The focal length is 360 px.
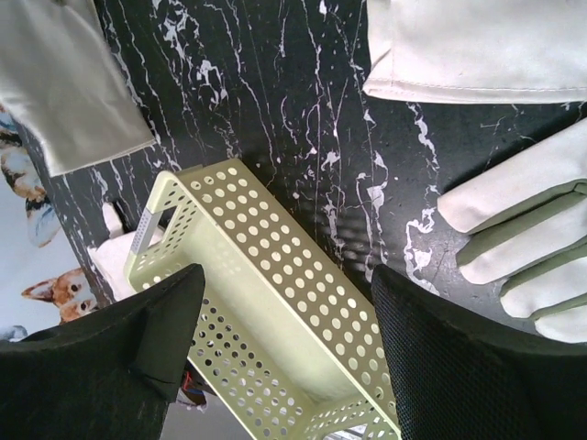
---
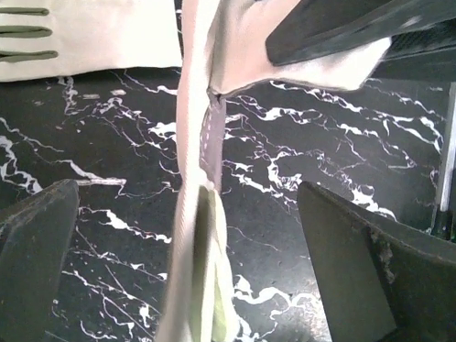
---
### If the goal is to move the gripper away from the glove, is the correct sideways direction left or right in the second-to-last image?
left

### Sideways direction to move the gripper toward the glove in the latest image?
left

